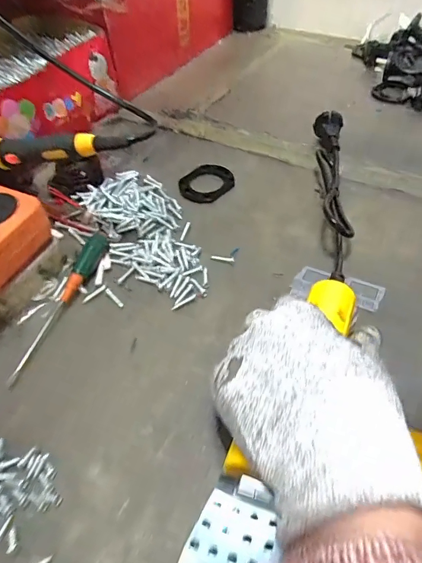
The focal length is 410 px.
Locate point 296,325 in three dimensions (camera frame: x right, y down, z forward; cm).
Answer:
(4.5, 2.4, 21.4)

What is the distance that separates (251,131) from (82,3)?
9.56 inches

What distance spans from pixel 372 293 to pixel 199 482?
201mm

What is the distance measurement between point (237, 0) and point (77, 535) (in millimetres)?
791

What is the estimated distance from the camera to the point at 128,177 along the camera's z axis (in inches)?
17.96

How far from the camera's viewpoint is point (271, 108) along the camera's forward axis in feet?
1.801

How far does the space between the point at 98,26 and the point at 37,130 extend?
162mm

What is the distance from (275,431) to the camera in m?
0.186

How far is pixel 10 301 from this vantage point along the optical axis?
1.086ft

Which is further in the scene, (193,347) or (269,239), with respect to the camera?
(269,239)

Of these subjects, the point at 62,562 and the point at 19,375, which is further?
the point at 19,375

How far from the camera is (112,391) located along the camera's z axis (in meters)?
0.288

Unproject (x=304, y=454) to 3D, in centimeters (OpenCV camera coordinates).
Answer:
(4.0, 7.5, 17.1)

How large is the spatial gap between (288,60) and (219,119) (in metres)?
0.190

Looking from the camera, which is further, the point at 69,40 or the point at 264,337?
the point at 69,40

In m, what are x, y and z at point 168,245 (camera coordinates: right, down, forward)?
(-0.037, -0.030, 0.379)

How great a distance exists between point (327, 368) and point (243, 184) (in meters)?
0.288

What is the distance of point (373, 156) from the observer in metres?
0.472

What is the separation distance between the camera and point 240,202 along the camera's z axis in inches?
16.75

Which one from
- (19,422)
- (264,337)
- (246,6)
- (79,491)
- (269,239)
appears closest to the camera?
(264,337)

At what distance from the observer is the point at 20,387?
0.968 feet

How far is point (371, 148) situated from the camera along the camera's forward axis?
479 millimetres

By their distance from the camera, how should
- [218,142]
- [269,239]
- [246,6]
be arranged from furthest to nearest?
1. [246,6]
2. [218,142]
3. [269,239]
